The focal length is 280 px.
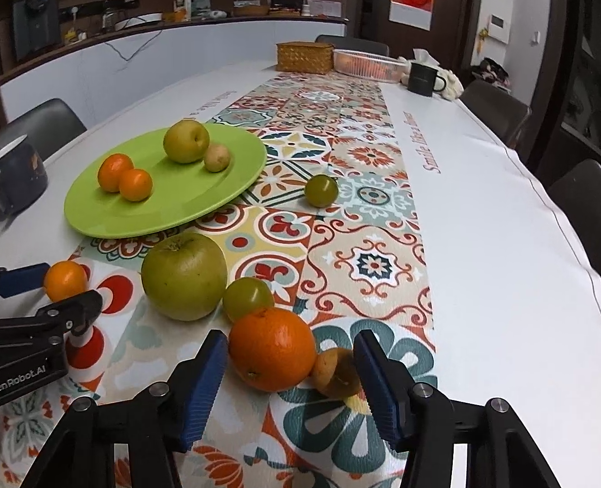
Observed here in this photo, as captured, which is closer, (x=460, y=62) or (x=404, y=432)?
(x=404, y=432)

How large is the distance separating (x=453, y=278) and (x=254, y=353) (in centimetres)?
16.1

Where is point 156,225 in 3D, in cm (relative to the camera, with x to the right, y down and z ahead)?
(-10.4, -1.4, 18.3)

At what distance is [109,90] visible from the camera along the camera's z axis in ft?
2.82

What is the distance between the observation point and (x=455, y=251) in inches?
8.41

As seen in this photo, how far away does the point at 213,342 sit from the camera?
3.91 inches

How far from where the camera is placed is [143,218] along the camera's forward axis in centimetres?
19.9

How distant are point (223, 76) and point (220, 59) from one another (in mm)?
1286

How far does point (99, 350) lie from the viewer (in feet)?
0.43

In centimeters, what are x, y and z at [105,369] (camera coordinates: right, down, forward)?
(-11.5, 7.2, 12.3)

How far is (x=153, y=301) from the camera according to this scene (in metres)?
0.13

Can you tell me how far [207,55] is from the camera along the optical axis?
149.0 centimetres

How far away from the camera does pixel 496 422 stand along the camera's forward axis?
0.05 meters

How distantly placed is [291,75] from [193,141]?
0.60m

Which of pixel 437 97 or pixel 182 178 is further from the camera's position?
pixel 437 97

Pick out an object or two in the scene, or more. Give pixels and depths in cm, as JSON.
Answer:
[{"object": "loud patterned runner", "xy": [359, 202], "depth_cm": 25.1}, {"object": "small brown fruit", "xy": [334, 372], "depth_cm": 11.7}]

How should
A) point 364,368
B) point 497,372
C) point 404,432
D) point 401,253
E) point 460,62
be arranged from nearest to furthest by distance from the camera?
1. point 404,432
2. point 364,368
3. point 497,372
4. point 401,253
5. point 460,62

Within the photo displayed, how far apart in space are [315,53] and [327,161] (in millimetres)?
636
